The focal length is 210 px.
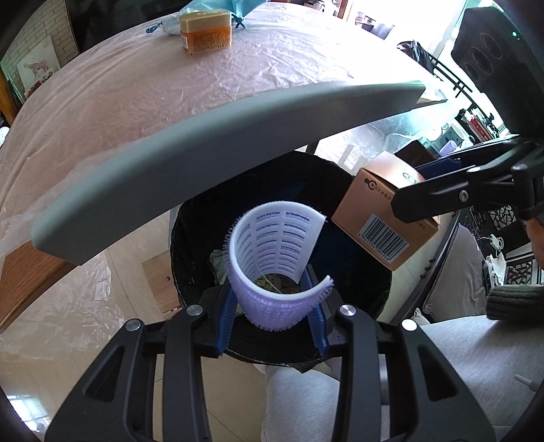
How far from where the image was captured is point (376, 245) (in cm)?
12.2

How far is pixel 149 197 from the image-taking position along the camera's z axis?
0.074 m

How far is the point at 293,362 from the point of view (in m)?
0.149

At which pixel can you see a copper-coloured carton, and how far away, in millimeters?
[374,210], 113 millimeters

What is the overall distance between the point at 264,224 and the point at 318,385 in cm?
35.1

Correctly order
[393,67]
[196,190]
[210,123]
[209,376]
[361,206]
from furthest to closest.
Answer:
1. [209,376]
2. [393,67]
3. [361,206]
4. [196,190]
5. [210,123]

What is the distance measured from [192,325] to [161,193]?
5.3 cm

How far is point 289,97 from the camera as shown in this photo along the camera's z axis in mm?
78

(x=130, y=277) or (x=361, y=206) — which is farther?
(x=130, y=277)

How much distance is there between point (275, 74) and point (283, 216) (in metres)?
0.099

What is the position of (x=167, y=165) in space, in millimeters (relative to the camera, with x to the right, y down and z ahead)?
(-37, -21, 68)

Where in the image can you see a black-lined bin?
(357,289)

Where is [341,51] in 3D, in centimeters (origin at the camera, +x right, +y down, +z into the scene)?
(7.6, -18.1, 15.6)

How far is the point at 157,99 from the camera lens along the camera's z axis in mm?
97

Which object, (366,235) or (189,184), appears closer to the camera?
(189,184)

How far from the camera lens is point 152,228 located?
2.549 feet

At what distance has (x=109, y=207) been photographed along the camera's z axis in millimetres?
62

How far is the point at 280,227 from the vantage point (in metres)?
0.097

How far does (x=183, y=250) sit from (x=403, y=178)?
0.655 ft
